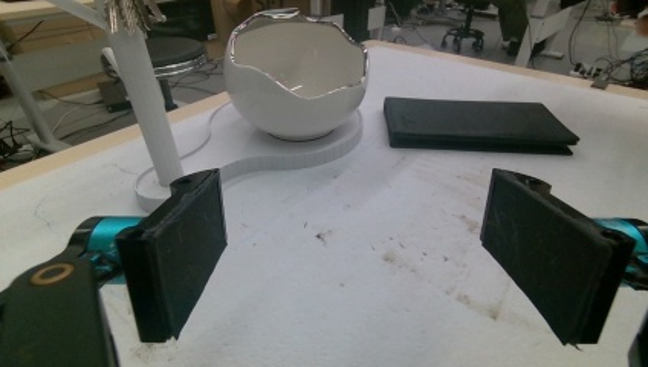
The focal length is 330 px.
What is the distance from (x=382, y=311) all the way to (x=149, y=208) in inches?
7.54

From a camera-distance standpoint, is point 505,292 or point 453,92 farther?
point 453,92

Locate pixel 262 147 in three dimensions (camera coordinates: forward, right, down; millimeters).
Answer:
(315, -59, -34)

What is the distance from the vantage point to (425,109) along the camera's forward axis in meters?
0.38

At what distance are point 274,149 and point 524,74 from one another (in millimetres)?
496

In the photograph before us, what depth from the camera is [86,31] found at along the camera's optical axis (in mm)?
1708

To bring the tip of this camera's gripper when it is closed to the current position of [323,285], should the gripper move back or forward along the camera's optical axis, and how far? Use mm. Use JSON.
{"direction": "forward", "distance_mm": 94}

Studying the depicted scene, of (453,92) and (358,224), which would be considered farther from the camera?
(453,92)

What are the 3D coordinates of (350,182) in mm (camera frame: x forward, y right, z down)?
(295, 23, -1)

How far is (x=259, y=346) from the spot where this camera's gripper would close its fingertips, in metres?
0.11

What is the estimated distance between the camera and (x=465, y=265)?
8.73 inches

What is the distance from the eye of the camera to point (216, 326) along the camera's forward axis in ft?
0.61

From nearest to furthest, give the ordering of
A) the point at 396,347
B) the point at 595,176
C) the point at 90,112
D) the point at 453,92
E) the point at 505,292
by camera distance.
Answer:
the point at 396,347 → the point at 505,292 → the point at 595,176 → the point at 453,92 → the point at 90,112

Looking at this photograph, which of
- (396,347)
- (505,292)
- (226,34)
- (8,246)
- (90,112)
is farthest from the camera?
(226,34)

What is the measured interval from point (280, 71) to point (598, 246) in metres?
0.34

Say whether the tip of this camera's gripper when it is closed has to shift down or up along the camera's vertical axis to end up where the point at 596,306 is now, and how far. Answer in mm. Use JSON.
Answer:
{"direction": "down", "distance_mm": 17}

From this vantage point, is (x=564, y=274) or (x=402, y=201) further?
(x=402, y=201)

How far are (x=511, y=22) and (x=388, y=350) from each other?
329.7 cm

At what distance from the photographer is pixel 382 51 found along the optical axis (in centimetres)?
64.1

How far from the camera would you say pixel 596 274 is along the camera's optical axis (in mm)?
62

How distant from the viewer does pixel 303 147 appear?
315 mm

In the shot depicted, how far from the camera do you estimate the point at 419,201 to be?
0.906 ft

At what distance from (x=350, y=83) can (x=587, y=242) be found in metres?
0.29

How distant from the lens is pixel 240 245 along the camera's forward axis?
0.23m

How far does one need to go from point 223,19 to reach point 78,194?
257.5cm

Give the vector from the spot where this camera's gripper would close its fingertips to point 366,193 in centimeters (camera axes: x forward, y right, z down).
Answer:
(16.9, 2.6, 0.1)

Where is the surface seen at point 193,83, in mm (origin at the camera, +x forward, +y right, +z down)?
(2249, -891, -682)
